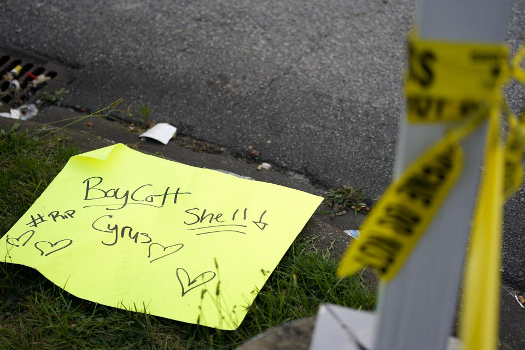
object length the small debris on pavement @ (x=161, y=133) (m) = 0.1
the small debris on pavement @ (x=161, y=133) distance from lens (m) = 2.1
